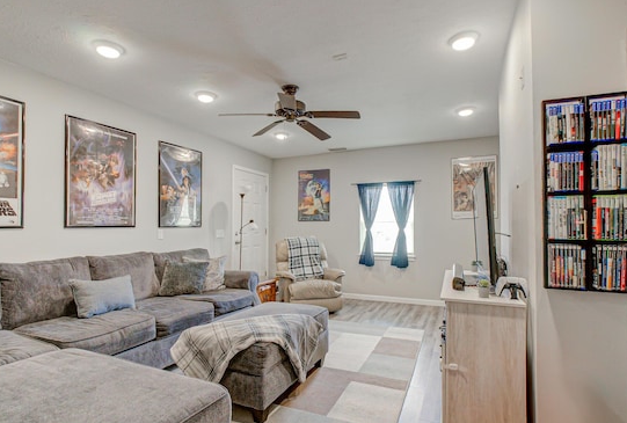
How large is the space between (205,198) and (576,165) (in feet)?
14.1

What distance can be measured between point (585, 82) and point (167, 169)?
161 inches

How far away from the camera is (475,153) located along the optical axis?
5.21 m

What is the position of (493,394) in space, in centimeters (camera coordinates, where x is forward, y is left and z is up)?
(184, -98, -101)

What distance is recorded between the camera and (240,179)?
5699 mm

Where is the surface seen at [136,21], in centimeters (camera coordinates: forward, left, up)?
(224, 117, 125)

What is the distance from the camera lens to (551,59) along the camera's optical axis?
172cm

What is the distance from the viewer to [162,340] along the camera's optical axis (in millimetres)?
2808

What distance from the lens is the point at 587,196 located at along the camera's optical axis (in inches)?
63.0

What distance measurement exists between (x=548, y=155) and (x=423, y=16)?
1211 millimetres

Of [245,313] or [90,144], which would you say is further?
[90,144]

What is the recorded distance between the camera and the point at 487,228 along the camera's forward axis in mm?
2365

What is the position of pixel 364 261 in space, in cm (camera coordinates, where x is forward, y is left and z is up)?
(582, -88, -87)

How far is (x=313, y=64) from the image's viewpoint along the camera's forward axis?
285 cm

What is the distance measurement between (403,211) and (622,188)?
4032 millimetres

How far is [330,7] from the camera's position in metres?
2.13

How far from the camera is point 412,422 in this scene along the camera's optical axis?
2.15 meters

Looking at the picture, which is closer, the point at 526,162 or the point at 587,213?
the point at 587,213

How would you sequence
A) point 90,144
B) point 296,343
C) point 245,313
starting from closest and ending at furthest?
1. point 296,343
2. point 245,313
3. point 90,144

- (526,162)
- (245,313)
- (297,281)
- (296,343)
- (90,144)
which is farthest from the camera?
(297,281)

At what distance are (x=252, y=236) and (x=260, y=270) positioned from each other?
2.25 feet

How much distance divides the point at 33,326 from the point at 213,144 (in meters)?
3.28

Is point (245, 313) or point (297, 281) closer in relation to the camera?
point (245, 313)
